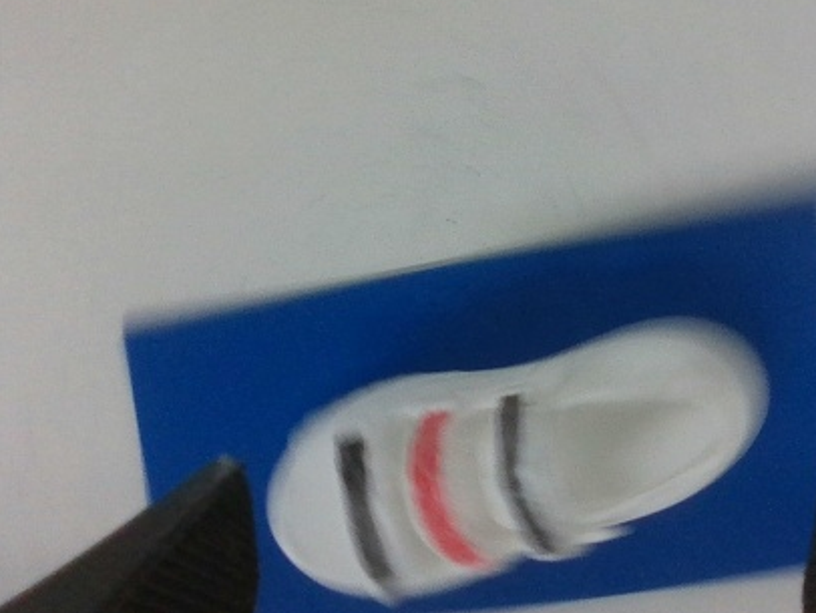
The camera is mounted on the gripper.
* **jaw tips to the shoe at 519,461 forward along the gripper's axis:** 0.092m.
